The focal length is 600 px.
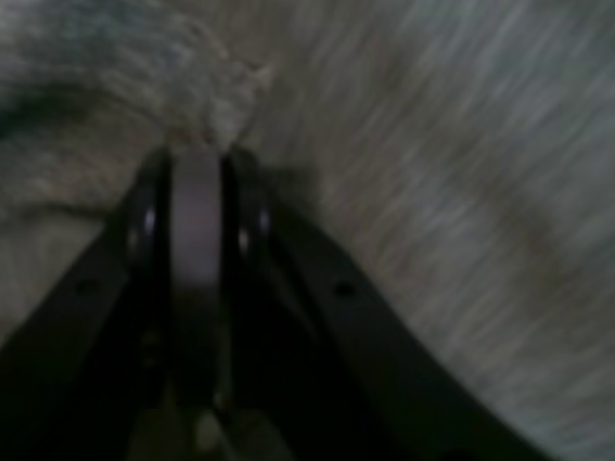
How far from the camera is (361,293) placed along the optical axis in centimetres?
8.2

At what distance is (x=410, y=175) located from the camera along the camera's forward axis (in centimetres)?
12.4

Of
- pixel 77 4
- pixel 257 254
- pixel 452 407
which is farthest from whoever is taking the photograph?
pixel 77 4

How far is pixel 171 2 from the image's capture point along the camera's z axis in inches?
4.87

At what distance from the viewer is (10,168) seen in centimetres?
12.0

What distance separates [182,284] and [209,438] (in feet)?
0.144

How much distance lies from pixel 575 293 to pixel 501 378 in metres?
0.022

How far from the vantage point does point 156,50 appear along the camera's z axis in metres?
0.118

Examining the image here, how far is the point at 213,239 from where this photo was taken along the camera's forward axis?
92mm

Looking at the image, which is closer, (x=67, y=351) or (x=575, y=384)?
(x=67, y=351)

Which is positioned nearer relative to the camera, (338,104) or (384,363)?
(384,363)

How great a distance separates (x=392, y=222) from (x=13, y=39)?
0.287ft

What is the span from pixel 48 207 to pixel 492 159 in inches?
3.58

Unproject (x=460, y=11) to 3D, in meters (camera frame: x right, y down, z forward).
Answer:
(0.028, -0.042, 0.121)

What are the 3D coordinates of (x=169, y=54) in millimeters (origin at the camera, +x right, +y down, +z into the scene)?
(-28, -36, 118)

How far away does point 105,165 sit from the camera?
119mm

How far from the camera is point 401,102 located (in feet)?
0.404

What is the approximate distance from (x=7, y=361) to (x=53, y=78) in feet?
0.235

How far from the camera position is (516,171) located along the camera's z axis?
123mm

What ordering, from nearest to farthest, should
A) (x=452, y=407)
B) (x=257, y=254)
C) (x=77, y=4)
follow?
1. (x=452, y=407)
2. (x=257, y=254)
3. (x=77, y=4)

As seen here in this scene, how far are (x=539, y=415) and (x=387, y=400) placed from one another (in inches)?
2.93

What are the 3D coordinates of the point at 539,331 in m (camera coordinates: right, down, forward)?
(0.045, 0.020, 0.125)
